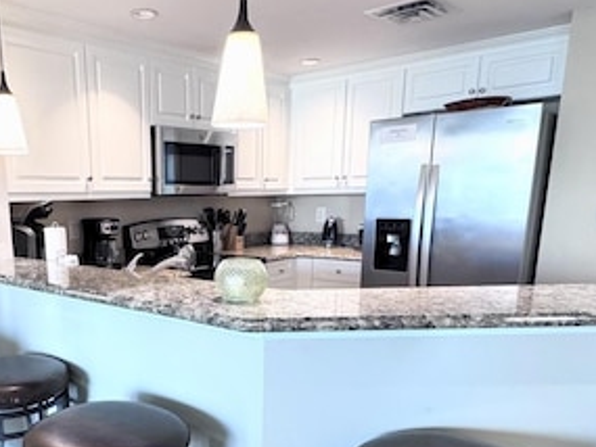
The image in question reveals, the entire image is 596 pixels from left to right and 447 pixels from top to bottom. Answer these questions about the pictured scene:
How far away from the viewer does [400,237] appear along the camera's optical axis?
3.60 m

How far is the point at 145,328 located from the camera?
164cm

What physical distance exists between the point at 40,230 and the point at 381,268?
2133 mm

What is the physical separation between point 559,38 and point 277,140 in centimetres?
181

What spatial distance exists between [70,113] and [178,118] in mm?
839

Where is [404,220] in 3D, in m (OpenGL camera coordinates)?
(0.60, -0.02, -3.56)

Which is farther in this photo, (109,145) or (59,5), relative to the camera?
(109,145)

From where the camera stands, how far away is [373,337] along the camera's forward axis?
56.4 inches

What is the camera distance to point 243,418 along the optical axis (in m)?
1.44

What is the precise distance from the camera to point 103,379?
5.85ft

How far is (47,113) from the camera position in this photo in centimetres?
271

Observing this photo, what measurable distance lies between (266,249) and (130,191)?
5.62 feet

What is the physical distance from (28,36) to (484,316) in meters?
2.45

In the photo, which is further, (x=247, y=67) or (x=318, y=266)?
(x=318, y=266)

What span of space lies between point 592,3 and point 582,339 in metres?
2.20

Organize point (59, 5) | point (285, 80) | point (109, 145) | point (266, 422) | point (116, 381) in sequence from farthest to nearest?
1. point (285, 80)
2. point (109, 145)
3. point (59, 5)
4. point (116, 381)
5. point (266, 422)

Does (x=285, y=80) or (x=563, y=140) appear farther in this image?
(x=285, y=80)

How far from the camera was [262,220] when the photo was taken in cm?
499

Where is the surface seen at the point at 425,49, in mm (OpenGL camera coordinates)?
(721, 1037, -3905)

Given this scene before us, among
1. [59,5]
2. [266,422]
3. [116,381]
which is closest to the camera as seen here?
[266,422]

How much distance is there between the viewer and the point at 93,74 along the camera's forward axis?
2.97 meters

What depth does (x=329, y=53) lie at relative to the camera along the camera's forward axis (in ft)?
12.5

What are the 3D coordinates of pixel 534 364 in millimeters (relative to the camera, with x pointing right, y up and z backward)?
(597, -388, -1540)
